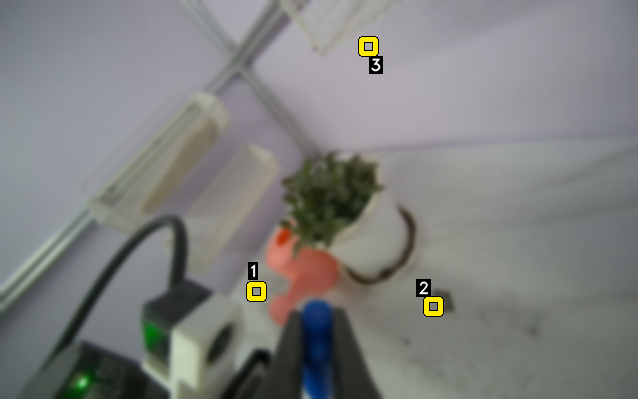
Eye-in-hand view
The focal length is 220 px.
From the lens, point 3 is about 15.6 inches away.
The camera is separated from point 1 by 23.2 inches.
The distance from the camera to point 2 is 12.1 inches.
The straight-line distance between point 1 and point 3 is 22.7 inches.
